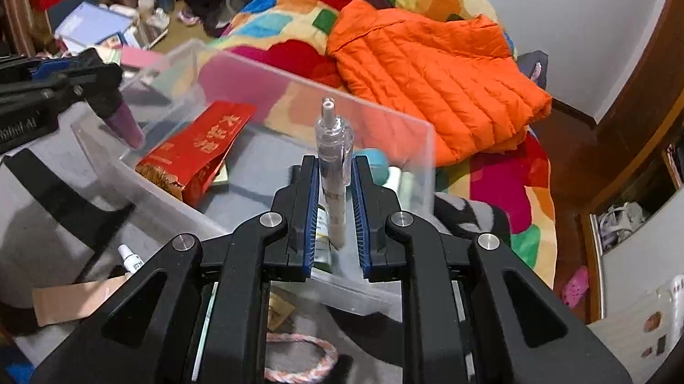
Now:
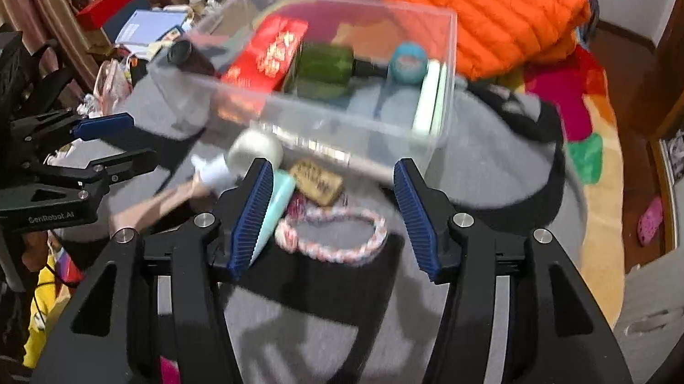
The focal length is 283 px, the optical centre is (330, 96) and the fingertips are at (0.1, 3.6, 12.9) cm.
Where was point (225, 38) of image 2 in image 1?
[165, 86]
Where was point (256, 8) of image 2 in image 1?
[204, 54]
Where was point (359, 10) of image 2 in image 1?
[318, 93]
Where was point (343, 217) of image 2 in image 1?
[292, 340]
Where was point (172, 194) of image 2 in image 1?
[99, 287]
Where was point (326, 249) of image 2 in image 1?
[275, 372]
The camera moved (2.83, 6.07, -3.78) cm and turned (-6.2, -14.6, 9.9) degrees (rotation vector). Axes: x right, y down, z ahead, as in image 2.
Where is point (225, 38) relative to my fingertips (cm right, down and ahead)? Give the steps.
In image 1: (165, 86)
Lens distortion: too large to triangulate
Depth by eye ≈ 32.0 cm
Right of the camera ≈ -12.6 cm
Down from the camera ≈ -6.9 cm
From the fingertips = (right, down, depth) - fingertips = (-12.6, -6.9, 32.0) - (0.1, 3.6, 12.9) = (-12.7, -10.5, 19.1) cm
If I closed now, would that point be between the fingertips? no
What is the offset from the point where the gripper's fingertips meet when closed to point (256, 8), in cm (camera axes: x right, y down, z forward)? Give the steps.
In image 1: (204, 54)
Lens distortion: too large to triangulate
Depth by eye ≈ 33.3 cm
Right of the camera ≈ -9.2 cm
Down from the camera ≈ -11.0 cm
From the fingertips = (right, down, depth) - fingertips = (-9.2, -11.0, 33.3) - (0.1, 3.6, 12.9) = (-9.3, -14.6, 20.4) cm
If I closed now, would that point be between the fingertips? no
